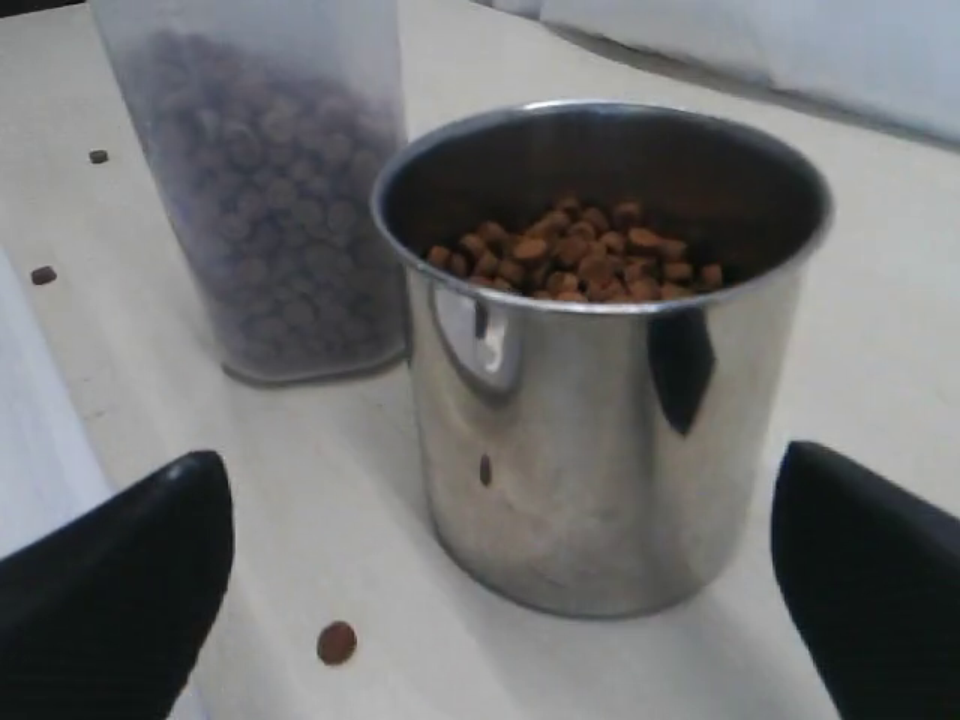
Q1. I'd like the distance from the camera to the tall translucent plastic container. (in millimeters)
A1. 180 mm.

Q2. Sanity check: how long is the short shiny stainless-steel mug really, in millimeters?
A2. 113 mm.

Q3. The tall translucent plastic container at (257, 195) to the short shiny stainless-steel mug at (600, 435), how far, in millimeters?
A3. 106 mm.

